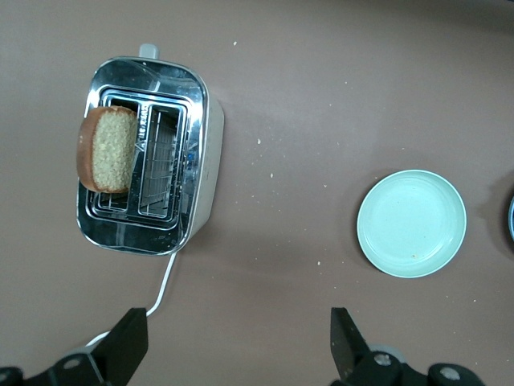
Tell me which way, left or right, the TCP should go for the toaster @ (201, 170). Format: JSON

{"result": "left"}

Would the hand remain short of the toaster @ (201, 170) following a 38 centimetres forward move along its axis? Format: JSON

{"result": false}

